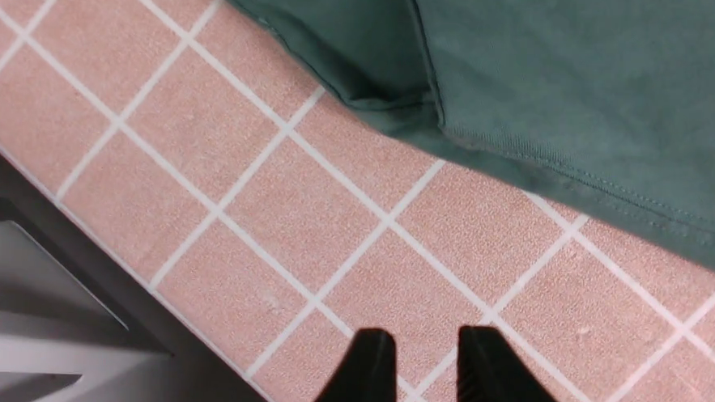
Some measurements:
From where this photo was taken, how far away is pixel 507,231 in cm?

25.1

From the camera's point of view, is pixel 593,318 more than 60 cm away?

nope

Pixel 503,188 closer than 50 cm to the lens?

yep

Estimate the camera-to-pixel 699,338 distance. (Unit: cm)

23.9

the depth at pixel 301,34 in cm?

25.8

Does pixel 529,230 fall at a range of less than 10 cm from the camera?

nope

